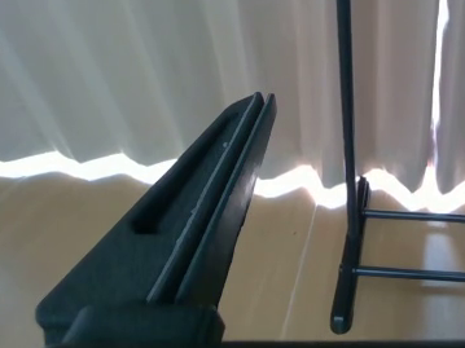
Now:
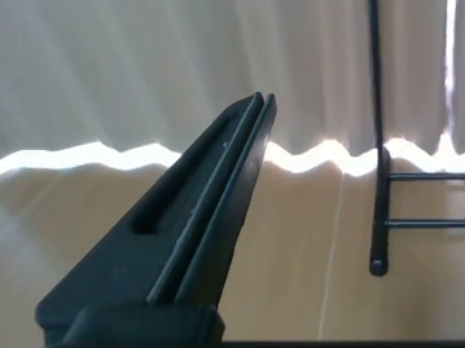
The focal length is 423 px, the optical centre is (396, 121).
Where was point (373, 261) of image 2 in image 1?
[334, 318]
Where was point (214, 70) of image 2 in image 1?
[179, 84]
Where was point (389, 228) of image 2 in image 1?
[357, 277]
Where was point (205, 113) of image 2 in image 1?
[169, 129]
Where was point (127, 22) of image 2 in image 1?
[83, 27]
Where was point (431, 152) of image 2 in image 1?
[413, 188]
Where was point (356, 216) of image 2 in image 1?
[323, 258]
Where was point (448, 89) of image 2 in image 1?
[434, 118]
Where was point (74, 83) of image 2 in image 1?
[28, 88]
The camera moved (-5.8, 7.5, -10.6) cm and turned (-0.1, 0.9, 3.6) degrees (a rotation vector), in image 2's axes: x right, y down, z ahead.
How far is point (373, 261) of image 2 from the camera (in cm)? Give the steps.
In image 1: (334, 318)
Lens distortion: small
With the camera's turn undone = (334, 318) rotated by (0.1, -0.9, -3.6) degrees = (340, 321)
Parallax in y = 321 − 261 = 60 px
Pixels from centre = 321 − 121 = 200 px
Depth = (focal length × move down − pixels from centre × move ahead) / parallax = (423 × 7.5 − 200 × (-10.6)) / 60 = (3172.5 − (-2120)) / 60 = 5292.5 / 60 = 88.2 cm
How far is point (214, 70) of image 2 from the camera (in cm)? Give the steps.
In image 1: (179, 84)
Lens distortion: small
With the camera's turn undone = (179, 84) rotated by (0.1, -0.9, -3.6) degrees = (169, 97)
Parallax in x = 169 − 214 = -45 px
Pixels from centre = 169 − 396 = -227 px
Depth = (focal length × move right − pixels from centre × move ahead) / parallax = (423 × (-5.8) − (-227) × (-10.6)) / (-45) = (-2453.4 − 2406.2) / (-45) = -4859.6 / (-45) = 108.0 cm
